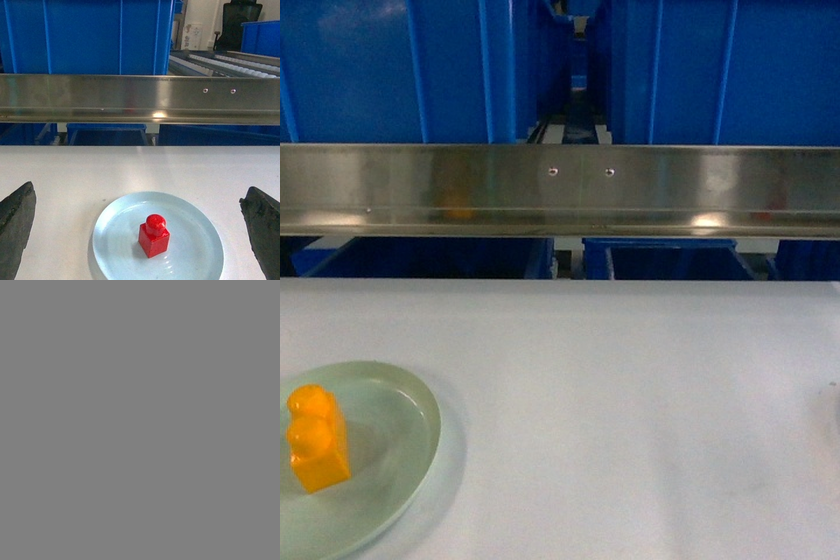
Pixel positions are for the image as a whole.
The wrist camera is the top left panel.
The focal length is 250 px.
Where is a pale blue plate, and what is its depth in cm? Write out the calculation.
Pixel: (193, 255)
Endpoints: (93, 235), (218, 235)
Apparent size = 218 - 93 = 125 px
Real size ≈ 18.1 cm
Depth = focal length * real size / apparent size = 250 * 18.1 / 125 = 36.2 cm
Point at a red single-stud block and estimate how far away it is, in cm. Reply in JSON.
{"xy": [154, 236], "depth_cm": 32.9}
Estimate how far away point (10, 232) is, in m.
0.078
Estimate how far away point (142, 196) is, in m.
0.430
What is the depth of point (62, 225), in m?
0.392
